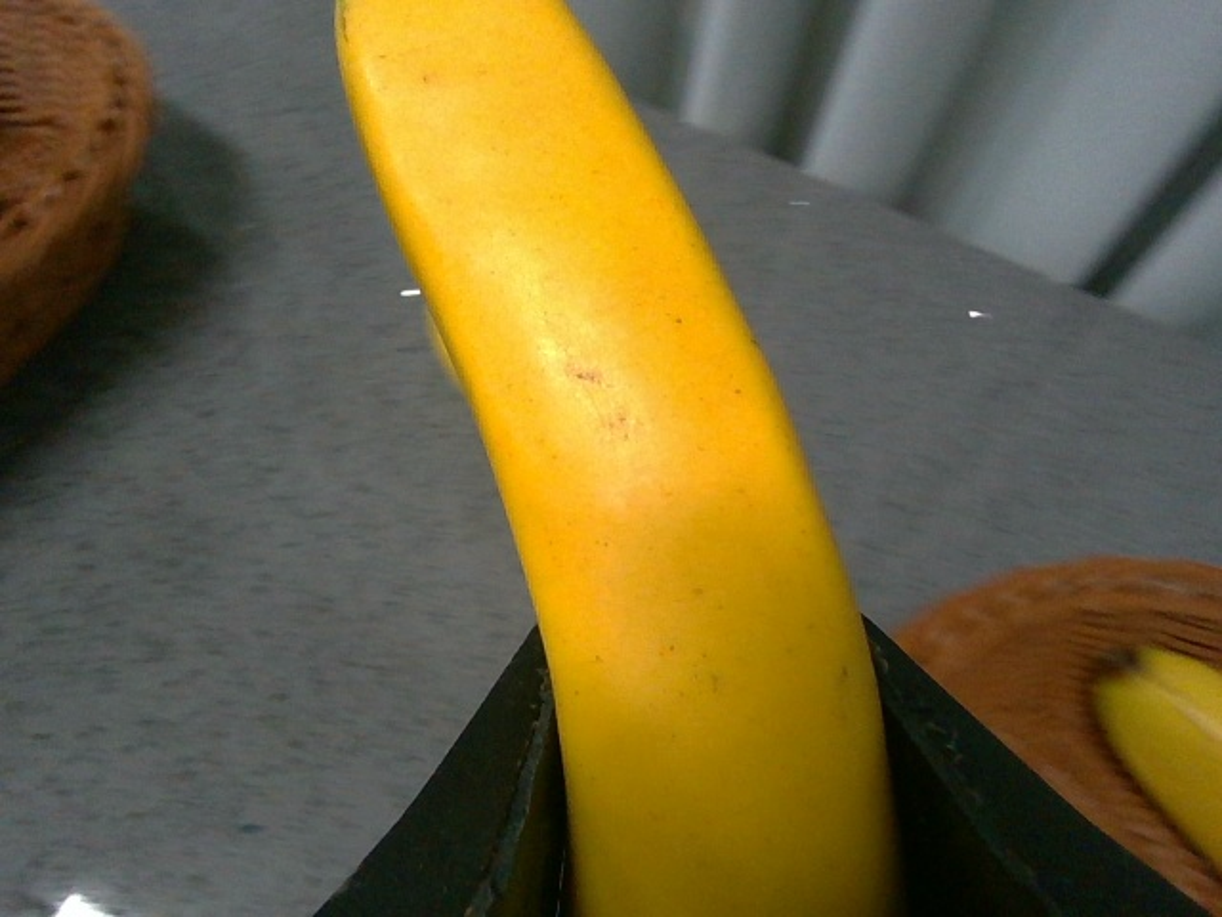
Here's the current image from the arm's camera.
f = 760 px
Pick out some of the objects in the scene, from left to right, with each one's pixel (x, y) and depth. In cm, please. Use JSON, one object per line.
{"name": "yellow banana", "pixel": [709, 661], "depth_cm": 6.7}
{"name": "brown wicker basket", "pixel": [1024, 650], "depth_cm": 20.4}
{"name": "yellow banana", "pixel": [1159, 711], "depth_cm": 20.1}

